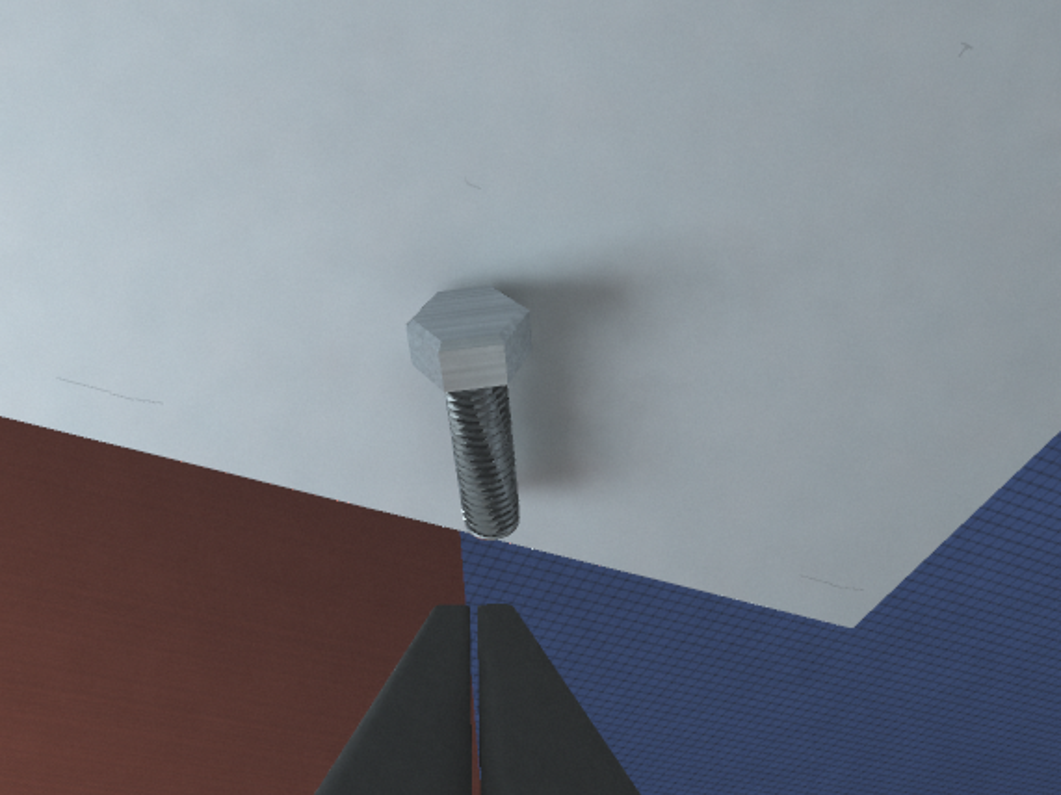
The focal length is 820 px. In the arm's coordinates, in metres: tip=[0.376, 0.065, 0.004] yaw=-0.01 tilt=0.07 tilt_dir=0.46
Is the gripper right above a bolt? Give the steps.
Bolt: at (474, 359)
Spot straight below the gripper: (442, 261)
Offset right in the image: about 0.006 m
Offset up in the image: about -0.012 m
Image right, in the arm's axes = (cos(yaw), sin(yaw)) = (cos(-0.01), sin(-0.01)) = (1.000, -0.010)
Image up, in the arm's axes = (-sin(yaw), cos(yaw)) = (0.010, 1.000)
Move = offset right * image right + offset up * image up = 0.006 * (1.000, -0.010) + (-0.012) * (0.010, 1.000) = (0.006, -0.012) m
Goal = tip + move = (0.376, 0.065) + (0.006, -0.012) = (0.382, 0.053) m
Distance to move = sqrt(0.006^2 + (-0.012)^2) = 0.013 m
Lined up (within 0.02 m)? 0.013 < 0.02, so yes
